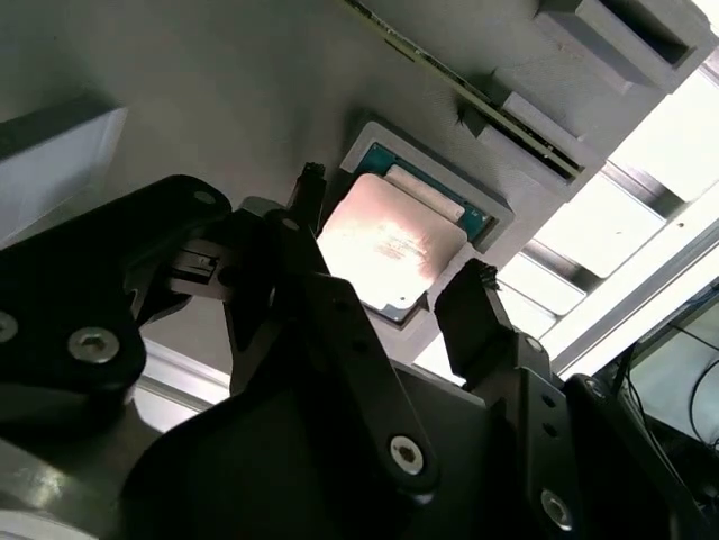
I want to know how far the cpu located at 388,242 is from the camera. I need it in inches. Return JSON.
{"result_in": 5.9}
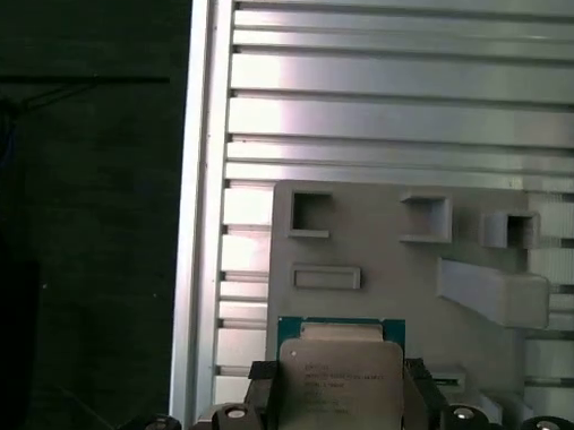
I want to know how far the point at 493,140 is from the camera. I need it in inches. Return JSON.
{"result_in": 15.0}
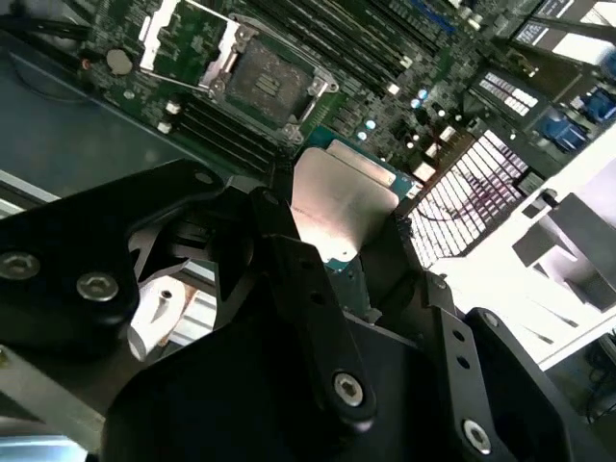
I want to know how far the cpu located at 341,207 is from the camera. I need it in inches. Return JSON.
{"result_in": 5.8}
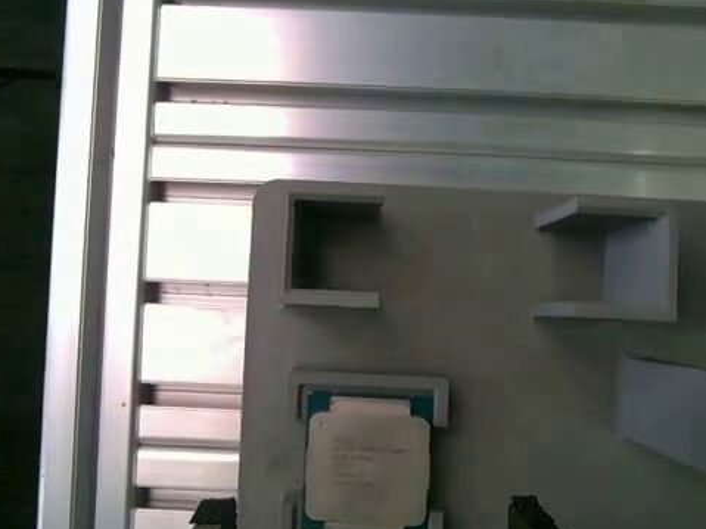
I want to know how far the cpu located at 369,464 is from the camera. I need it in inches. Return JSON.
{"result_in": 8.0}
